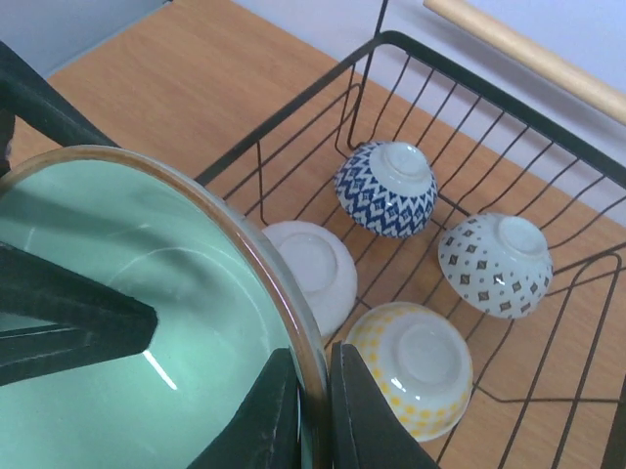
For my lab report, what is the width of the blue-patterned bowl at x=385, y=185 (cm)? Just the number.
10.4
Please compute the straight-line distance between the blue-patterned bowl at x=385, y=185 and the glossy pale green bowl at x=103, y=212. Answer in cm. Just the number.
29.4
